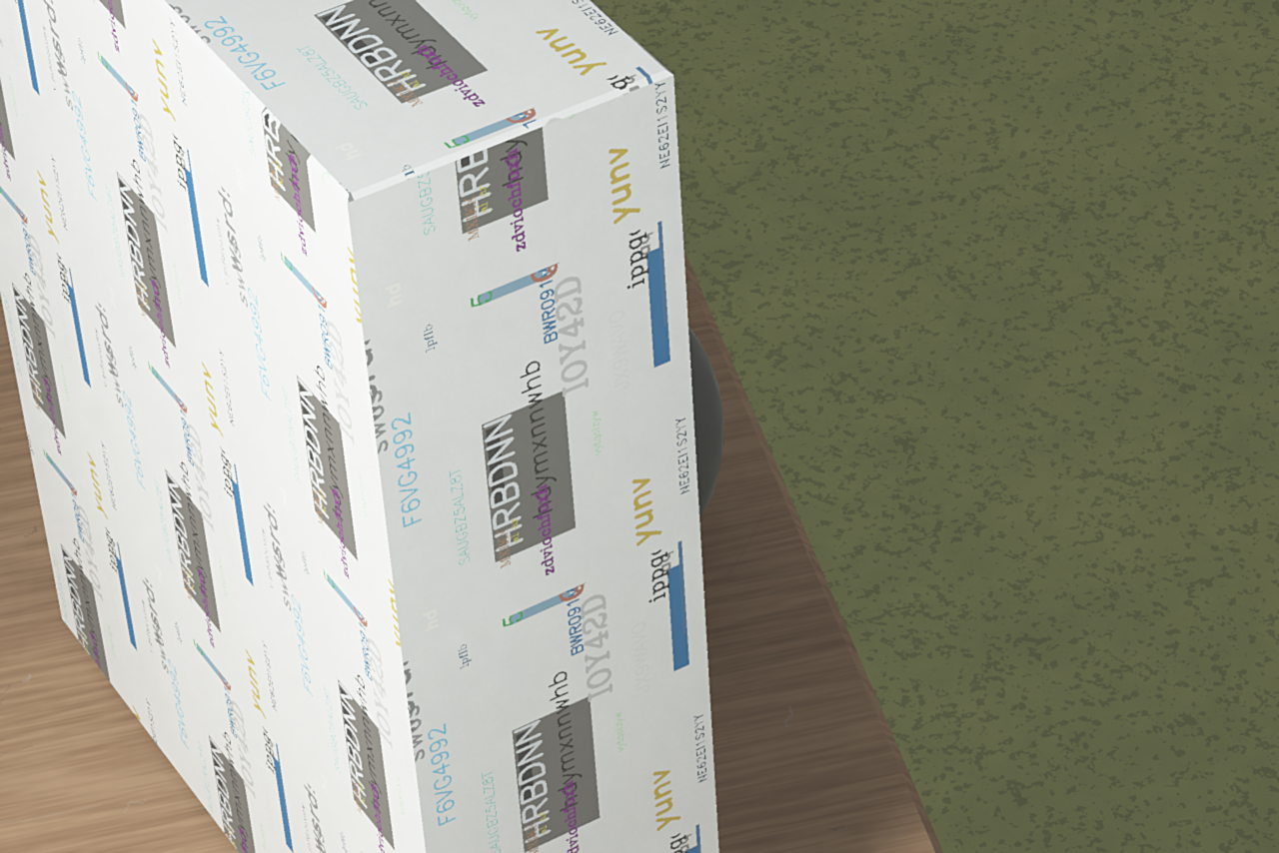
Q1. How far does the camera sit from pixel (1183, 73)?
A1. 2.52 meters

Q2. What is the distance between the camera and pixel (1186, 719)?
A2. 2.10 meters

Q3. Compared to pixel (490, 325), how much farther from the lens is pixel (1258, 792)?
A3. 1.44 meters

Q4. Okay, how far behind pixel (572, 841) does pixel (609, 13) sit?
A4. 1.91 meters

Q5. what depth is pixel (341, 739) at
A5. 0.70 meters

